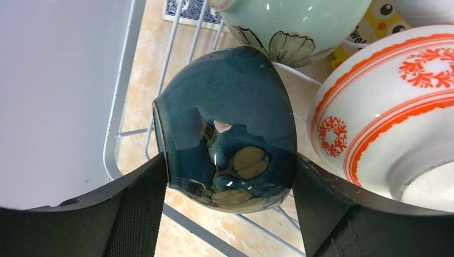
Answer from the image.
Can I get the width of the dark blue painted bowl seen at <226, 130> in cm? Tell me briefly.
7.9 centimeters
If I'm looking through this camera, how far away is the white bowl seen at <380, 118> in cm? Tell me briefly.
11.3 centimeters or so.
